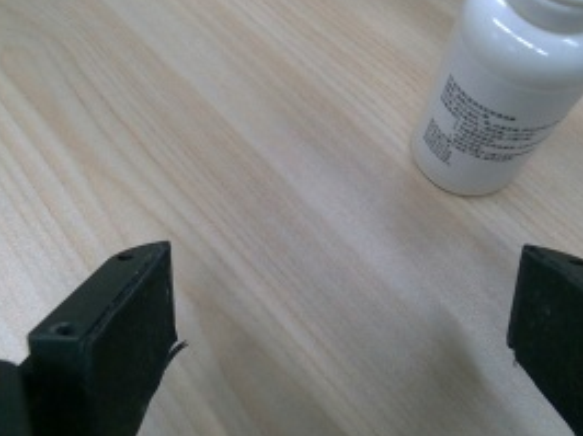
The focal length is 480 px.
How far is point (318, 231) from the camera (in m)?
0.127
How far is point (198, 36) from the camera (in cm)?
15.1
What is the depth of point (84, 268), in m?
0.123
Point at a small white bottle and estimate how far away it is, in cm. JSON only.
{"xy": [540, 29], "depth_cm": 8.4}
